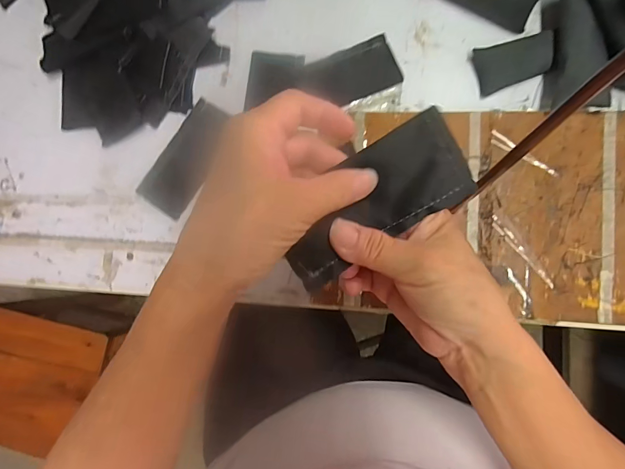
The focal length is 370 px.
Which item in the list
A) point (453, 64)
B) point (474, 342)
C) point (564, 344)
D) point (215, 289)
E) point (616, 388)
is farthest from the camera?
point (564, 344)

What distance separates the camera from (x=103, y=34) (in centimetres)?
37.0

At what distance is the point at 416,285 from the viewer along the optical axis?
197 mm

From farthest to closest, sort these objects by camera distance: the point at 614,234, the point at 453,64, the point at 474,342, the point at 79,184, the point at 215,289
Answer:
the point at 79,184 > the point at 453,64 > the point at 614,234 > the point at 474,342 > the point at 215,289

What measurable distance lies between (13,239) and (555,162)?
0.532 meters

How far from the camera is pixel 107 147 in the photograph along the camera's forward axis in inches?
14.95

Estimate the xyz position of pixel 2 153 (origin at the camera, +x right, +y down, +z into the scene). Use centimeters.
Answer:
(-33.5, -8.7, 39.9)

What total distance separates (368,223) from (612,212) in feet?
0.770

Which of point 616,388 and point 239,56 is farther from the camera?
point 616,388

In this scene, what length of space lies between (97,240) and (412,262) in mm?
326

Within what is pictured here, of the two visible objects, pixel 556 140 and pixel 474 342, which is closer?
pixel 474 342

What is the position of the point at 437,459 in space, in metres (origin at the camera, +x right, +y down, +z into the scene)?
(0.094, 0.169, 0.278)

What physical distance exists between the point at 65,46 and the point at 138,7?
9.1 centimetres

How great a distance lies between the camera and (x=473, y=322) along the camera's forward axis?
19.3 centimetres

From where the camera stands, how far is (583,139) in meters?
0.313

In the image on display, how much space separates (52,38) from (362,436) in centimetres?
50.0

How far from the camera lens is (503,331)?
0.195 meters

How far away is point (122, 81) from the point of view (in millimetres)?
370

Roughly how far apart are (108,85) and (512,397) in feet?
1.411

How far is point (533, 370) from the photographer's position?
198 millimetres

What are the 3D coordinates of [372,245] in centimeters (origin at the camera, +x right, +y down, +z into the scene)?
(3.2, 0.6, 20.1)

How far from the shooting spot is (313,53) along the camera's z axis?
364 mm

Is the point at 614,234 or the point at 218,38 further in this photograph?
the point at 218,38
